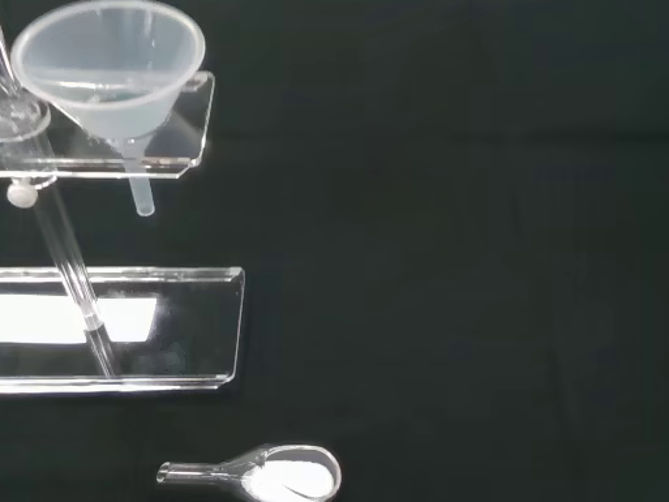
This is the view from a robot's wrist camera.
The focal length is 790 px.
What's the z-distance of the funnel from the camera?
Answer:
41.5cm
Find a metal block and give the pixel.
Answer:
metal block not found
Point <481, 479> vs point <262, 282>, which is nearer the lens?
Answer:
point <481, 479>
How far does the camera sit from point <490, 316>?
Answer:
56.1cm
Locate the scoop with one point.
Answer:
<275, 477>
